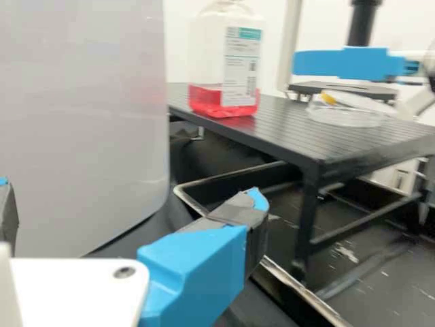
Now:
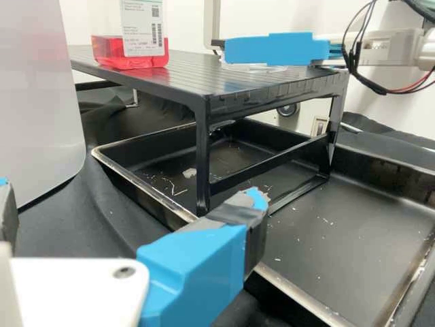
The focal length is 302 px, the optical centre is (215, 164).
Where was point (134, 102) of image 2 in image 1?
[198, 135]
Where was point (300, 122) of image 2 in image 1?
[376, 171]
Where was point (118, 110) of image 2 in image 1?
[186, 143]
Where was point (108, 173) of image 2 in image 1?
[191, 213]
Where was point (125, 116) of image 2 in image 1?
[192, 149]
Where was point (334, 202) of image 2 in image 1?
[429, 269]
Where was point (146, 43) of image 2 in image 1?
[241, 95]
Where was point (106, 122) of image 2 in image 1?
[177, 155]
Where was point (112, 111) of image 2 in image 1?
[182, 144]
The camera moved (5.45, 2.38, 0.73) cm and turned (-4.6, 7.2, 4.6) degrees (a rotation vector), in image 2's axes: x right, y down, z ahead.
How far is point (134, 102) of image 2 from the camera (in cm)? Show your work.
Same point in image 1: (198, 135)
Lens distortion: small
Without the rotation = (198, 135) rotated by (4.6, -7.2, -4.6) degrees = (156, 113)
Shift in x = 156 - 134 = 22 px
Pixels from centre = 156 - 215 = -59 px
Depth = (focal length · move right - pixels from centre · move ahead) / shift = (302 · 5.45 - (-59) · 0.73) / 22 = (1645.9 - (-43.07)) / 22 = 1688.97 / 22 = 76.8 cm
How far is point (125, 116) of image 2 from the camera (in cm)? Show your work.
Same point in image 1: (192, 149)
Lens distortion: small
Without the rotation = (192, 149) rotated by (4.6, -7.2, -4.6) degrees = (151, 128)
Shift in x = 151 - 125 = 26 px
Pixels from centre = 151 - 215 = -64 px
Depth = (focal length · move right - pixels from centre · move ahead) / shift = (302 · 5.45 - (-64) · 0.73) / 26 = (1645.9 - (-46.72)) / 26 = 1692.62 / 26 = 65.1 cm
